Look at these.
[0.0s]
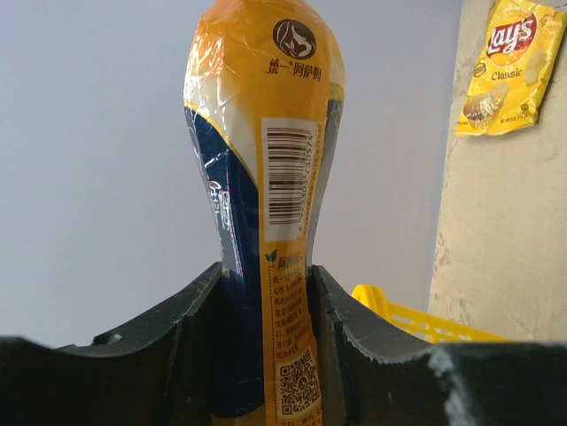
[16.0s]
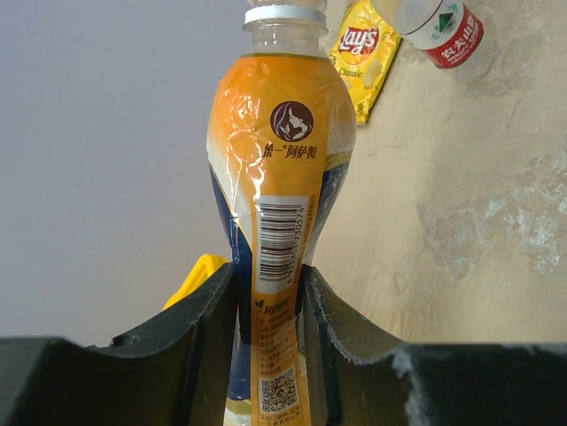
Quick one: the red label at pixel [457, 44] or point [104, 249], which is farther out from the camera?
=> point [104, 249]
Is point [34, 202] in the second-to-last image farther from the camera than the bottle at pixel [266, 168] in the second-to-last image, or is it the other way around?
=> point [34, 202] in the second-to-last image
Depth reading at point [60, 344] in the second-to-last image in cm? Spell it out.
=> fifty-nine centimetres
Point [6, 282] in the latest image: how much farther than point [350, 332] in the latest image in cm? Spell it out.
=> forty-four centimetres
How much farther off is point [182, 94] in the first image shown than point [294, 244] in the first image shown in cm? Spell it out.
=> fifty-four centimetres
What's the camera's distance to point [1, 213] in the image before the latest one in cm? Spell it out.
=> fifty-eight centimetres
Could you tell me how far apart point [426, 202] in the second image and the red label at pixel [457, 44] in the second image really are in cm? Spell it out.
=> nineteen centimetres
